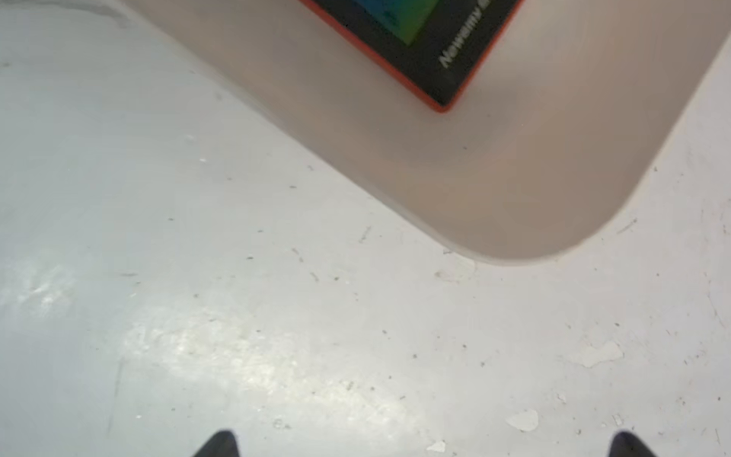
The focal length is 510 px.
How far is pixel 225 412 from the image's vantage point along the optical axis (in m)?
0.22

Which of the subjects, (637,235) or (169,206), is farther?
(637,235)

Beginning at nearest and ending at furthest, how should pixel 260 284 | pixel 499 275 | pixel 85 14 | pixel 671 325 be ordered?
pixel 85 14 < pixel 260 284 < pixel 499 275 < pixel 671 325

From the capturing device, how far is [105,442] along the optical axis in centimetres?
21.7

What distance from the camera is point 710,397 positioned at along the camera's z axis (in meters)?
0.28

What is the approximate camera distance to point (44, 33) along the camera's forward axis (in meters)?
0.18

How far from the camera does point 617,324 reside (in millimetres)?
255

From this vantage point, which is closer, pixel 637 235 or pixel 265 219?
pixel 265 219

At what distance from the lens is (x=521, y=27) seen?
0.21 m

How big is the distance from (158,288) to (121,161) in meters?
0.05

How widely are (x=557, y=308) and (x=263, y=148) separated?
15.4 cm

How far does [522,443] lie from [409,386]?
7.0 centimetres

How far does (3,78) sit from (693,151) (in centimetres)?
29.5

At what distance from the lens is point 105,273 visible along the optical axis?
20.3 cm

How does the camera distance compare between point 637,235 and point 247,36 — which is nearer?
point 247,36

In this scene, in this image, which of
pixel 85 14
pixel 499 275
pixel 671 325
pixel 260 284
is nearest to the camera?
pixel 85 14

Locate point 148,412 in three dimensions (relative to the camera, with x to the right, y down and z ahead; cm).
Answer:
(-8.1, 6.4, 21.7)

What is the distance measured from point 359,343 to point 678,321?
175 mm

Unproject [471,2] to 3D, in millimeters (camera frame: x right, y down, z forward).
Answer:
(43, -86, 197)

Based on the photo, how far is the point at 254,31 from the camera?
19.2cm

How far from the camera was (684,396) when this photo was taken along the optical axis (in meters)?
0.28

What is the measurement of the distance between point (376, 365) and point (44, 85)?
0.16 metres

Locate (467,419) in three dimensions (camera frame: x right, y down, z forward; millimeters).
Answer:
(50, 83, 247)
